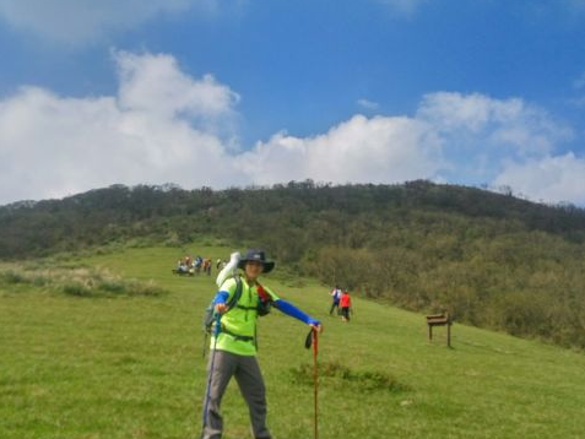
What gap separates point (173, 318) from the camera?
28854mm

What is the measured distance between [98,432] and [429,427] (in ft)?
22.8

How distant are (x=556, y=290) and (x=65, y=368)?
76.3 m

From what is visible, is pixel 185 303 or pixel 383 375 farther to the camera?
pixel 185 303

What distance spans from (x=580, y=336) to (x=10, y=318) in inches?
2456

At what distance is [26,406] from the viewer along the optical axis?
33.8ft

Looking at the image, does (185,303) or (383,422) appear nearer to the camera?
(383,422)

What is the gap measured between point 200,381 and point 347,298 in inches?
972

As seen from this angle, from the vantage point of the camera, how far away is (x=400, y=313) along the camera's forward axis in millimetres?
51843

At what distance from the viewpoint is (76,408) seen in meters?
10.3

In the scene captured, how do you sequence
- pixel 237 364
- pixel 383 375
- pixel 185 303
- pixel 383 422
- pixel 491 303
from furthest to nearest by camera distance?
pixel 491 303 → pixel 185 303 → pixel 383 375 → pixel 383 422 → pixel 237 364

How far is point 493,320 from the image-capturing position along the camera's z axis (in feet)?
220

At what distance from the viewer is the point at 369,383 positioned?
1506 centimetres

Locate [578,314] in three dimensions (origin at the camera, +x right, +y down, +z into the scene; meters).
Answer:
(35.45, 11.85, 66.58)

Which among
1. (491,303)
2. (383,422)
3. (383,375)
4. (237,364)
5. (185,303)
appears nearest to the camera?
(237,364)

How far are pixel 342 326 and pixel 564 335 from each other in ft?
141

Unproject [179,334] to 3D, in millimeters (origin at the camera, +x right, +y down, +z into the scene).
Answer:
(-5028, 5122, 23599)

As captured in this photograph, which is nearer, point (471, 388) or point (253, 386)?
point (253, 386)

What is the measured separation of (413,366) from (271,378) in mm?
7731

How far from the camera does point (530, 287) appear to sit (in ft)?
255

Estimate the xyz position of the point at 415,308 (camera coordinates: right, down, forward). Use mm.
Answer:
(16127, 11755, 70291)

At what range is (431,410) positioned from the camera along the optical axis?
44.0 ft

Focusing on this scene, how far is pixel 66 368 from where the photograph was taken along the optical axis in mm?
14303
